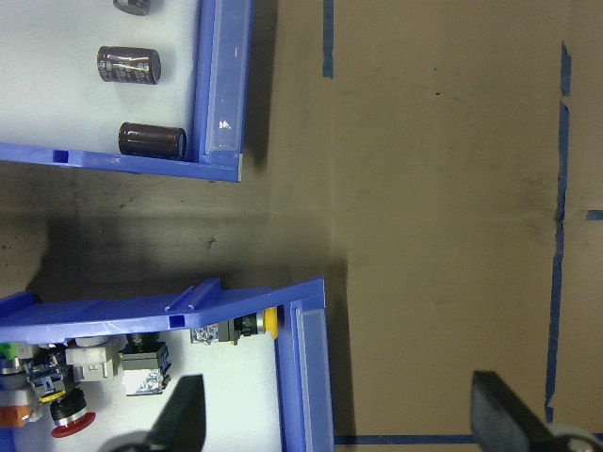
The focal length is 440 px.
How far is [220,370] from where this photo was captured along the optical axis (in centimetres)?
43.4

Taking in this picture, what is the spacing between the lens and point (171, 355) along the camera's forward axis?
1.414 feet

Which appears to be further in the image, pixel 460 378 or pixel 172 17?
pixel 460 378

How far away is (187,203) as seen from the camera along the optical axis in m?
0.437

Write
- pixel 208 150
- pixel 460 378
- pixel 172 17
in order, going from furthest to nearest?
pixel 460 378, pixel 172 17, pixel 208 150

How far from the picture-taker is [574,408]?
18.06 inches

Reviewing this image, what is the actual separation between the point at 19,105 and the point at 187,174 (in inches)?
7.91

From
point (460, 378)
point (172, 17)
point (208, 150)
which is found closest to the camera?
point (208, 150)

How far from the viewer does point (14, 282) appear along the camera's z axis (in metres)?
0.442

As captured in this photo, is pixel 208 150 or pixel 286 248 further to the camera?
pixel 286 248

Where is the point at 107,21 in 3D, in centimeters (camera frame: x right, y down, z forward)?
(-18.3, -18.9, 40.2)

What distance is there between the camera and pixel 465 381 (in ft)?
1.492

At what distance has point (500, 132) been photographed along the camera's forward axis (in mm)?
435

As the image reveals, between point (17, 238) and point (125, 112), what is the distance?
0.175m

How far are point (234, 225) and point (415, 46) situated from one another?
9.91 inches

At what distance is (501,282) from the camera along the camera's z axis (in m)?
0.447

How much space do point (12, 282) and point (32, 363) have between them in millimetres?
124

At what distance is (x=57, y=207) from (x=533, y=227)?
1.582 ft

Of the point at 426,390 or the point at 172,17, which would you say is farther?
the point at 426,390

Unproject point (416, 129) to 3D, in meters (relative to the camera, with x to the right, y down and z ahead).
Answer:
(0.111, -0.096, 0.434)

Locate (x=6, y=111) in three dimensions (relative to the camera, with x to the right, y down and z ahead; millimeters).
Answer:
(-281, -107, 408)

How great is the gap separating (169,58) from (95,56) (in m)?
0.070

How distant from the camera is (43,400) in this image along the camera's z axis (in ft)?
1.201
